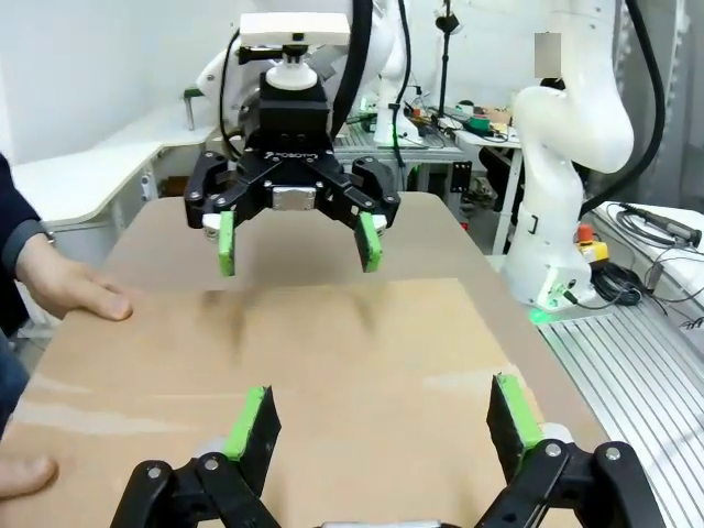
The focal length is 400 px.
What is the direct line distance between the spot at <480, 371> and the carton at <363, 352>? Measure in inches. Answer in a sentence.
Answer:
From the spot at <480, 371> to the carton at <363, 352> it is 3.2 inches.
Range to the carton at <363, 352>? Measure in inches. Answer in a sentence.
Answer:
The camera sees the carton at <363, 352> at a depth of 10.5 inches.
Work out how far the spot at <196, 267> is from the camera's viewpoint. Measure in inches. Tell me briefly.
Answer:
The depth at the spot at <196, 267> is 21.1 inches.
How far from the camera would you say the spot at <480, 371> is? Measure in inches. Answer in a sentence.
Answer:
The camera is separated from the spot at <480, 371> by 9.9 inches.
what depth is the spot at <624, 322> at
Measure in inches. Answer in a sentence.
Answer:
Relative to the camera, the spot at <624, 322> sits at a depth of 26.9 inches.
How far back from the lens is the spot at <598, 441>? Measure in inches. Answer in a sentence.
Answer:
From the viewpoint of this photo, the spot at <598, 441> is 12.2 inches away.
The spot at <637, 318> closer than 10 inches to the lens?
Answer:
no
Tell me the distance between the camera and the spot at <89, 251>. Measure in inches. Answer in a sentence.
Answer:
Relative to the camera, the spot at <89, 251> sits at a depth of 35.0 inches.
